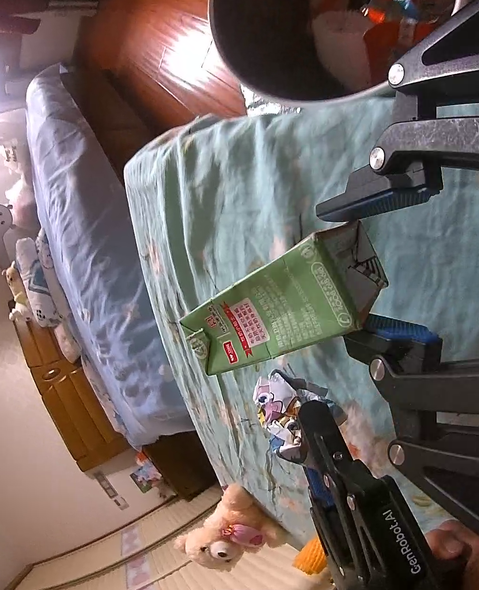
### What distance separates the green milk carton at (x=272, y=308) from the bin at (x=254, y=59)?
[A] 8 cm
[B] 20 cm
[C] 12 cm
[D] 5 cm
B

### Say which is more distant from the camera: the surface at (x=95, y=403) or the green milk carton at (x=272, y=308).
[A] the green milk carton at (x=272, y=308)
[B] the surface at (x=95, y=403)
B

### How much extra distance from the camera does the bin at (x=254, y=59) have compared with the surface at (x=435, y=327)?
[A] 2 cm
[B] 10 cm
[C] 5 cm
C

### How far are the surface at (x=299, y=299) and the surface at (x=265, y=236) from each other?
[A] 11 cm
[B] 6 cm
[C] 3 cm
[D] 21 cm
A

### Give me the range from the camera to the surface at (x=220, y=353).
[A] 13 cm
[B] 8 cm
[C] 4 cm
A

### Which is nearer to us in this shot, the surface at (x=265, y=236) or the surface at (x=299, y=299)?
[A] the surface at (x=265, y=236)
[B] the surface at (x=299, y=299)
B

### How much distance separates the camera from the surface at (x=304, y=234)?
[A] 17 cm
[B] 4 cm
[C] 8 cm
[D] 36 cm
A

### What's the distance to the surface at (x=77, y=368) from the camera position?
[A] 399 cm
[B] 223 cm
B

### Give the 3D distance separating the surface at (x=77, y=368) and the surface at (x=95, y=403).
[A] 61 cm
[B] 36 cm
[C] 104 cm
B

